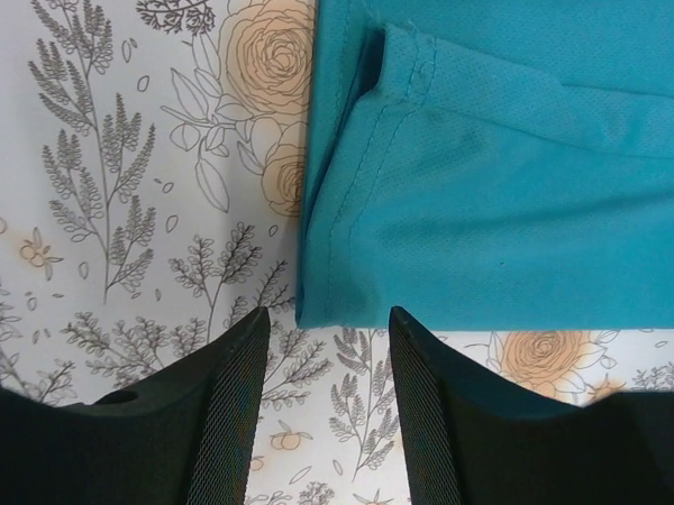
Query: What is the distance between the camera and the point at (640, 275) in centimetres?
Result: 19.8 cm or so.
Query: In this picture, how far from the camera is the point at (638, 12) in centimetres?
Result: The depth is 15.8 cm.
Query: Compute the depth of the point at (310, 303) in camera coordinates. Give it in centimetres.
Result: About 17.1 cm.
